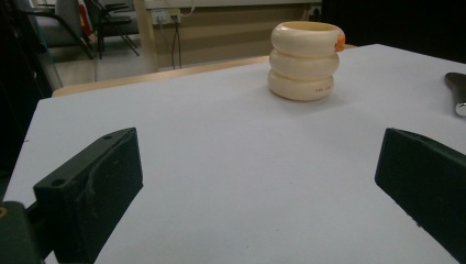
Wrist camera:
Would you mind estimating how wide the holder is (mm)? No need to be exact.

98 mm

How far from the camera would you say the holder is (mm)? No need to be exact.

326 mm

